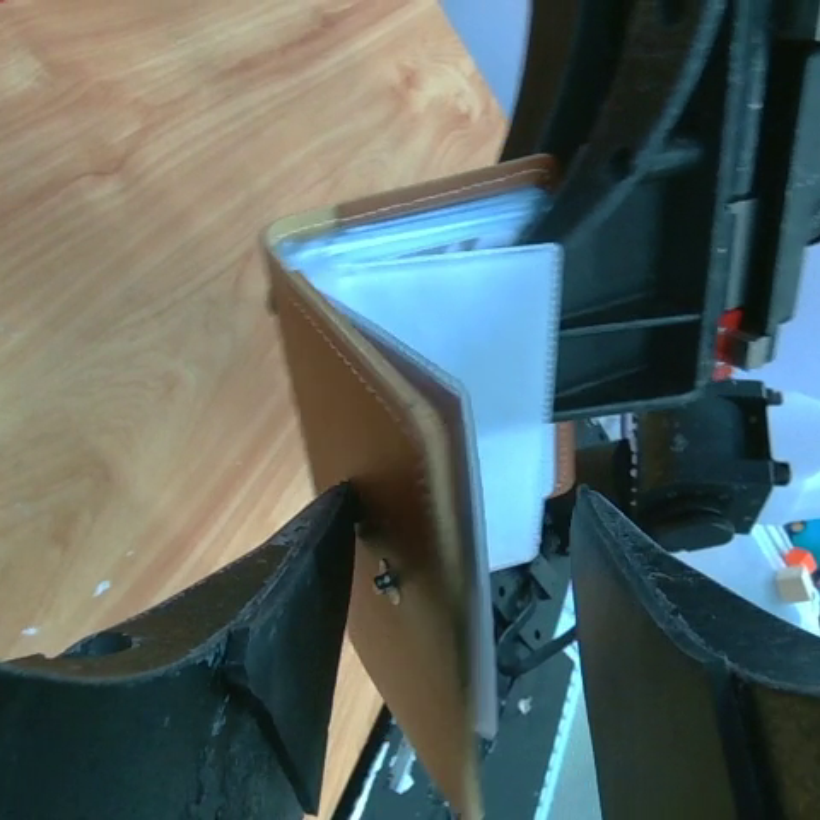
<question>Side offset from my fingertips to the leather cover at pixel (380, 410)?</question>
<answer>0.5 in to the left.</answer>
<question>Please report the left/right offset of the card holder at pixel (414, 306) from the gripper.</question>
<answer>0.5 in to the left.</answer>
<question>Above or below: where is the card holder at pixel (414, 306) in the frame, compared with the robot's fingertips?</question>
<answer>Above.</answer>
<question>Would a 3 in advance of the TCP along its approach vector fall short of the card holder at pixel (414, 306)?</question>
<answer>Nope.</answer>
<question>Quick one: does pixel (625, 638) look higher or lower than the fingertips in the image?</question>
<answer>Lower.</answer>
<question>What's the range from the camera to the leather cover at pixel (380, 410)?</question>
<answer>Approx. 4.5 in.</answer>
